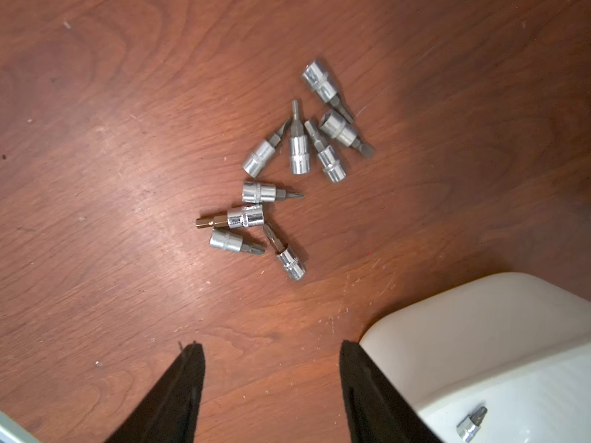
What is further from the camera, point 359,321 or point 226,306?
point 359,321

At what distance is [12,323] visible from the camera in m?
0.146

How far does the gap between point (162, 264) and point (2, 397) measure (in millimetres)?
167

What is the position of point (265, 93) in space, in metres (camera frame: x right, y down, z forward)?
(-0.016, -0.060, 0.123)

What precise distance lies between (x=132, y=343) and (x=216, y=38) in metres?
0.186

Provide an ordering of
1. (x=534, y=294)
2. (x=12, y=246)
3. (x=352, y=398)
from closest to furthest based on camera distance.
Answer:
(x=352, y=398), (x=12, y=246), (x=534, y=294)

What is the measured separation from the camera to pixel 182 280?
6.07 inches

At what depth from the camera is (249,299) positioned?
0.551 ft

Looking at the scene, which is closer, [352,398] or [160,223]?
[352,398]

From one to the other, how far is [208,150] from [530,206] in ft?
0.686

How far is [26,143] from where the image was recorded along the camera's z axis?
0.366 feet

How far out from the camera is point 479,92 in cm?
14.4

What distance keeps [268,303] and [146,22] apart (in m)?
0.159

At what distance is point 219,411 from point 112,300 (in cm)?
12.7

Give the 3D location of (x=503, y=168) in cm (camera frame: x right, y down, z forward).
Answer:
(12.7, -3.0, 16.5)

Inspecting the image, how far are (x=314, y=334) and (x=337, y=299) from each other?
0.032 meters

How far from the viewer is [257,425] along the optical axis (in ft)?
0.723

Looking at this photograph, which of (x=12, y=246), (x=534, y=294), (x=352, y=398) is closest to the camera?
(x=352, y=398)

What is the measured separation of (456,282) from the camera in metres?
0.190

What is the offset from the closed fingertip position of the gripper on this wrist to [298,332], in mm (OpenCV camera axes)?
(9, 27, 91)

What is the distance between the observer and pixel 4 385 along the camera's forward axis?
16.3cm

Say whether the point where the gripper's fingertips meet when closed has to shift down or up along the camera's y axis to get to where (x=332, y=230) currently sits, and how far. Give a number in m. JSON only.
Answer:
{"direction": "up", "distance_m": 0.044}

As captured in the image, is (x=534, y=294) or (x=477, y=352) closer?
(x=477, y=352)

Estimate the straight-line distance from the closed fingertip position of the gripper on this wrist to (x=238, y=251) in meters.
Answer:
0.065

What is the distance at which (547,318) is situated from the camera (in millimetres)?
140

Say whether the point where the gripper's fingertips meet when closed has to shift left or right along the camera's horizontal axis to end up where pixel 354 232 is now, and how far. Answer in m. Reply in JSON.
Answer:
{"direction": "right", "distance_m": 0.045}

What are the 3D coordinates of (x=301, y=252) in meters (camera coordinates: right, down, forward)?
(0.003, 0.019, 0.161)
